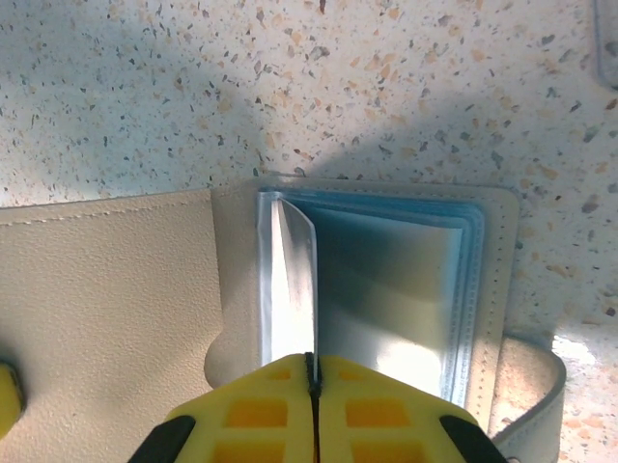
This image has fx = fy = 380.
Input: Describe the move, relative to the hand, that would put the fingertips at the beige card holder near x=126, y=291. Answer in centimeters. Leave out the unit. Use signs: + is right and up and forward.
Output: [-4.7, +1.8, +1.0]
